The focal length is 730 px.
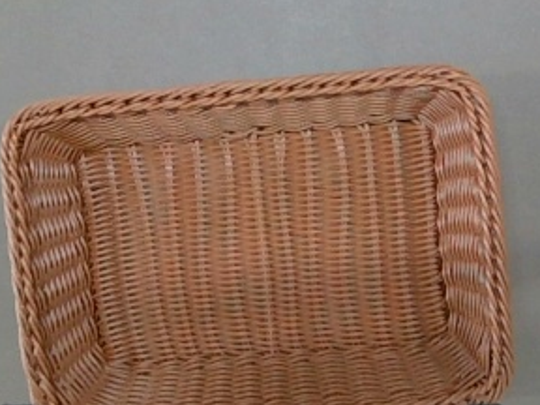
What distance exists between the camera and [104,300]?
1.864ft

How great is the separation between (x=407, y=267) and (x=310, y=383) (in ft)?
0.363

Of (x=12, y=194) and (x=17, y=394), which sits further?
(x=17, y=394)

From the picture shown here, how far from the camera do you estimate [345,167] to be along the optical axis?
0.539 metres

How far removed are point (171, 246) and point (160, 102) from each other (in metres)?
0.123

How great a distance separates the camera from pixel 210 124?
0.521m

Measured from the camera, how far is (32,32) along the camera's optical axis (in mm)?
551

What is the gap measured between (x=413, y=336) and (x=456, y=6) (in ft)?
0.818

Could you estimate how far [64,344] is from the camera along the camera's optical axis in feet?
1.779

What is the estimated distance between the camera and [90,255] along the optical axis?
0.564 meters

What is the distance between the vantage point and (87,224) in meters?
0.560

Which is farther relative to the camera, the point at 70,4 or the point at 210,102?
the point at 70,4

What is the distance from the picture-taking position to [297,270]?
55.3 cm

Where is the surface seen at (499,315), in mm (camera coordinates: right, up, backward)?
(154, -76, -488)

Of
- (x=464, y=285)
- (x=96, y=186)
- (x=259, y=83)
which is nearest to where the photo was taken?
(x=259, y=83)

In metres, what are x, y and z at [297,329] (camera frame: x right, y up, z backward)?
(0.021, -0.095, -0.559)

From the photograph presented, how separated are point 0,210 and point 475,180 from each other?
355mm

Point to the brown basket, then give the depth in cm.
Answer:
[259, 94], 47.9 cm
